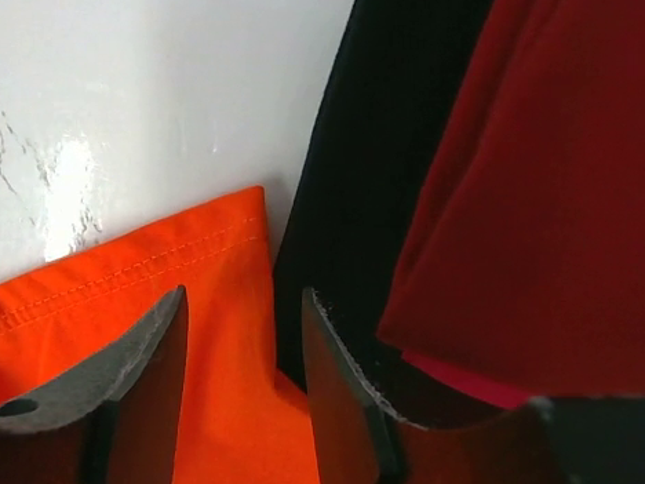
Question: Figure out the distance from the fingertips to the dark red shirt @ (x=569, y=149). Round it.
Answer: About 9 cm from the dark red shirt @ (x=569, y=149).

